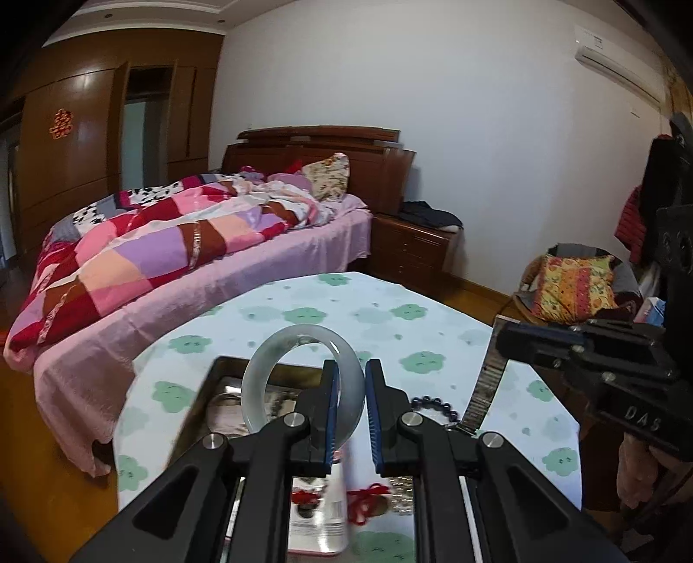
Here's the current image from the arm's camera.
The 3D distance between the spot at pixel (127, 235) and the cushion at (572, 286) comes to 1.80m.
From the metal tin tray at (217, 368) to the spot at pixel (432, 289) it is 1.54m.
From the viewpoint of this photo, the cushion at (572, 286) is 0.85m away.
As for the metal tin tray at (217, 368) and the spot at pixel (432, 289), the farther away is the spot at pixel (432, 289).
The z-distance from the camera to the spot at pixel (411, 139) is 1.66m.
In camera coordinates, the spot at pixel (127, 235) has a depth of 0.71m.
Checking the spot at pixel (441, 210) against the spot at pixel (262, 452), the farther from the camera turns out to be the spot at pixel (441, 210).
